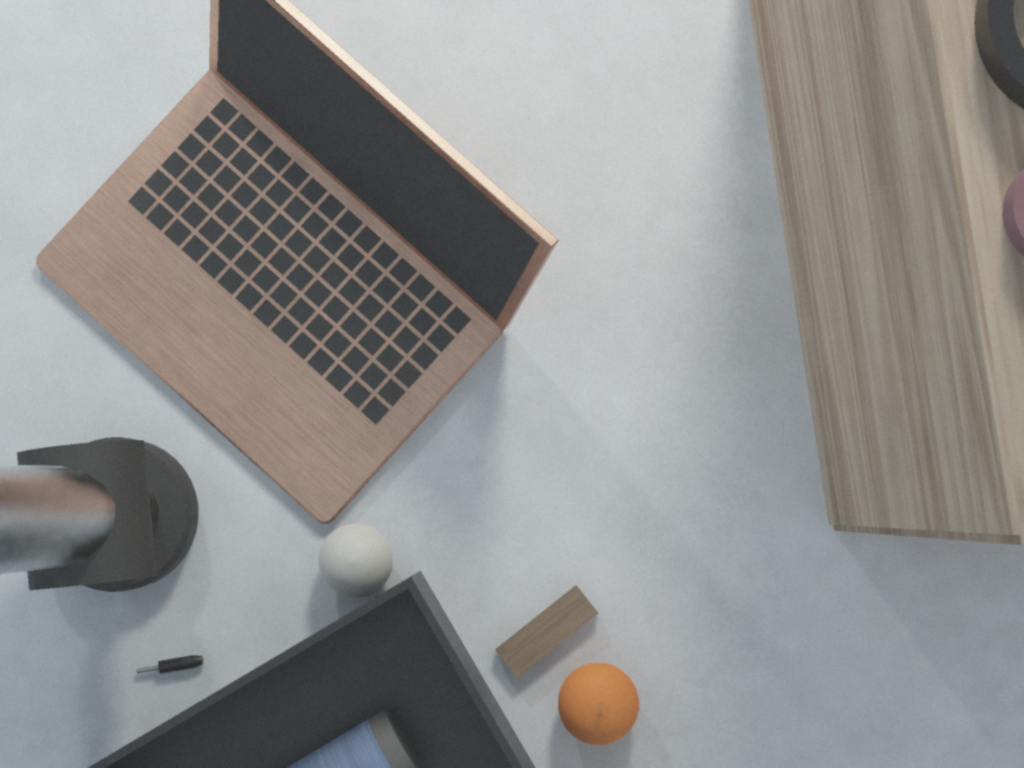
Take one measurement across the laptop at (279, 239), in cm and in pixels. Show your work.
Actual span ~ 31.2 cm
Endpoints: (154, 128), (449, 390)
Span in the image = sqrt((449 - 154)**2 + (390 - 128)**2) = 395 px
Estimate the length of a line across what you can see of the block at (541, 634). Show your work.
Actual span ~ 7.8 cm
Endpoints: (506, 663), (586, 599)
Span in the image = sqrt((586 - 506)**2 + (663 - 599)**2) = 102 px
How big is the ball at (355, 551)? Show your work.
Actual span ~ 5.5 cm
Endpoints: (355, 524), (355, 597)
Span in the image = 597 - 524 = 73 px
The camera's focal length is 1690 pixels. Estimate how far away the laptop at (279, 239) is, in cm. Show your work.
Distance from the camera = focal length * actual span / span in the image = 1690 * 31.2 / 395 = 133.5 cm
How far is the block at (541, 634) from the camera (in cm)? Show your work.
Distance from the camera = focal length * actual span / span in the image = 1690 * 7.8 / 102 = 129.2 cm
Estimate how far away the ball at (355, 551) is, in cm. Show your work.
Distance from the camera = focal length * actual span / span in the image = 1690 * 5.5 / 73 = 127.3 cm
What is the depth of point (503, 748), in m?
1.19
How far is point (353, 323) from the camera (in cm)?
132.1
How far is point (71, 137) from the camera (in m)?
1.34
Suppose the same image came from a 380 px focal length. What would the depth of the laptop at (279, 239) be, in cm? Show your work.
Distance from the camera = focal length * actual span / span in the image = 380 * 31.2 / 395 = 30.0 cm
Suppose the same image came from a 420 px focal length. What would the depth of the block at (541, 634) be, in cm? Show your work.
Distance from the camera = focal length * actual span / span in the image = 420 * 7.8 / 102 = 32.1 cm
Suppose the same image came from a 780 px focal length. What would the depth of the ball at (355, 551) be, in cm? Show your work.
Distance from the camera = focal length * actual span / span in the image = 780 * 5.5 / 73 = 58.8 cm
